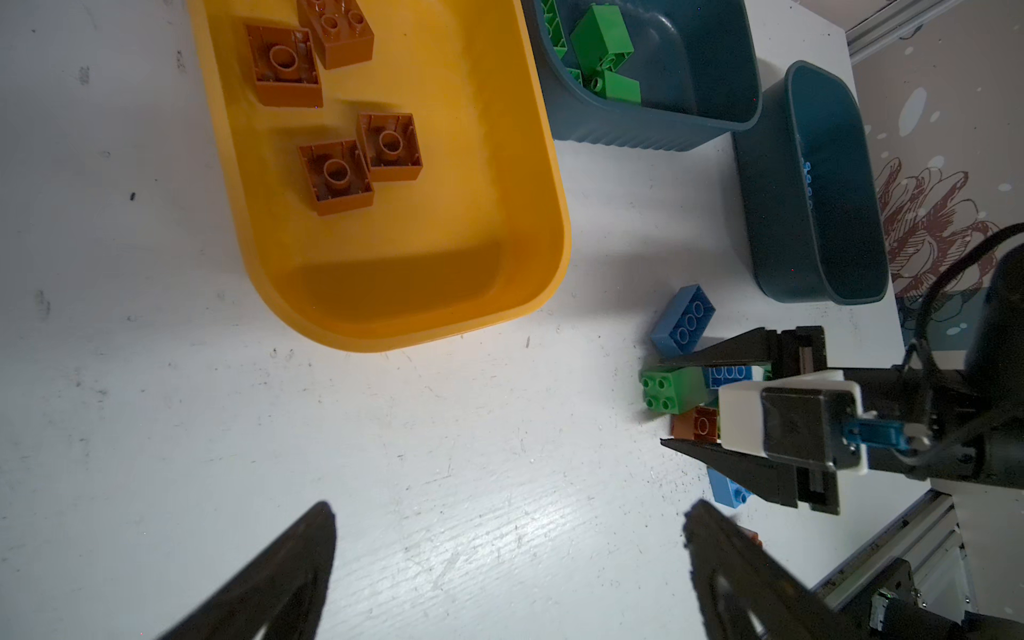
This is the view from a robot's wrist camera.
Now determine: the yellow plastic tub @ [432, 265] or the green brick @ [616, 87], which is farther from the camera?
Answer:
the green brick
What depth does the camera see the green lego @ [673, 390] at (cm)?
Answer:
28.7 centimeters
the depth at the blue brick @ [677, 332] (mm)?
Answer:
310 millimeters
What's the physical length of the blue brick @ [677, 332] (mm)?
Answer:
70 millimeters
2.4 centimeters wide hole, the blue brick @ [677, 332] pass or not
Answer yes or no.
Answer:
no
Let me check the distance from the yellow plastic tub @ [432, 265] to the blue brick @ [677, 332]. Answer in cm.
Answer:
21.3 centimeters
